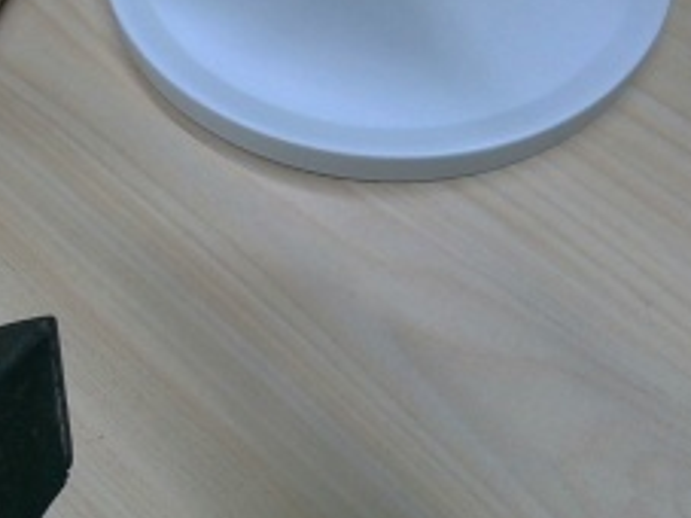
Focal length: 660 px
In this image, is point <616, 248> over 0.1 meters away from the camera? Yes or no? Answer: Yes
Camera distance of point <671, 336> in m? Answer: 0.195 meters
What's the z-distance of point <689, 132> from the camera in m? Answer: 0.227 meters
